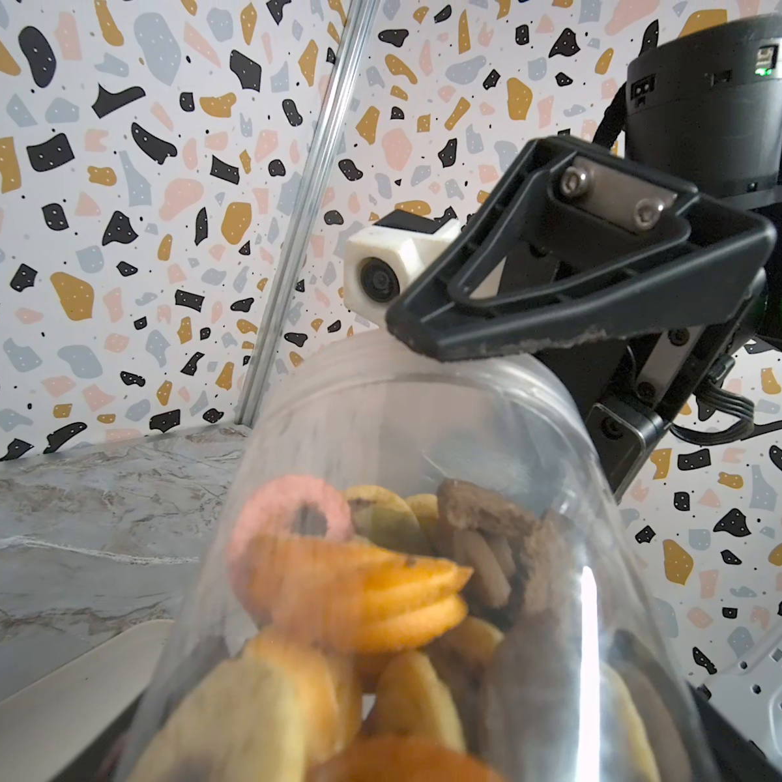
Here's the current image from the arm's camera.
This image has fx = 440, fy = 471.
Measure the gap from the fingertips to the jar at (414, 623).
around 4.4 centimetres

